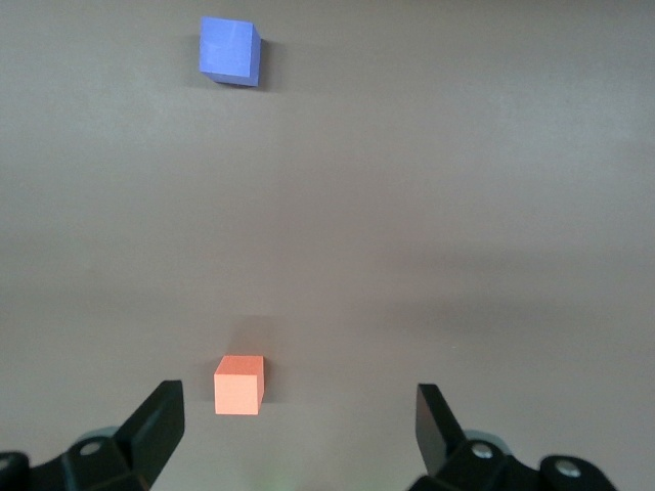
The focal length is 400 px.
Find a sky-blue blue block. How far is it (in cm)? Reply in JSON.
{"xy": [230, 43], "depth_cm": 46.0}
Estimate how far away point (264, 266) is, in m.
0.577
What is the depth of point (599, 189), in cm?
56.1
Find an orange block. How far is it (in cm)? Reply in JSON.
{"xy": [239, 373], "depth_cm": 55.5}
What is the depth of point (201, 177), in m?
0.548
